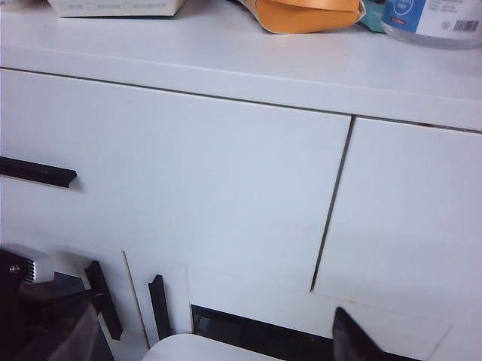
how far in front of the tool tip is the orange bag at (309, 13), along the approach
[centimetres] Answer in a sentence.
The forward distance from the fingertips along the gripper's pointing direction to the orange bag at (309, 13) is 25 centimetres.
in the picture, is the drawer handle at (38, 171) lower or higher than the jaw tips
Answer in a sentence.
The drawer handle at (38, 171) is higher in the picture.
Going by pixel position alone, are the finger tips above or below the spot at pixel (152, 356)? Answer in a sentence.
The finger tips appear above the spot at pixel (152, 356) in the photo.
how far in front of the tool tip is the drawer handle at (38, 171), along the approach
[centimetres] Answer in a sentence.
The forward distance from the fingertips along the gripper's pointing direction to the drawer handle at (38, 171) is 19 centimetres.
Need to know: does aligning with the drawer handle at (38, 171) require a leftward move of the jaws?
yes
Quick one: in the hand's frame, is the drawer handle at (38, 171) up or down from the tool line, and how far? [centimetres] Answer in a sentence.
The up/down offset of the drawer handle at (38, 171) from the tool axis, in the gripper's own frame, is 7 centimetres down.
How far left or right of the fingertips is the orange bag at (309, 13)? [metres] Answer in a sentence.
Taken left-right from the claw, the orange bag at (309, 13) is located 0.06 metres right.
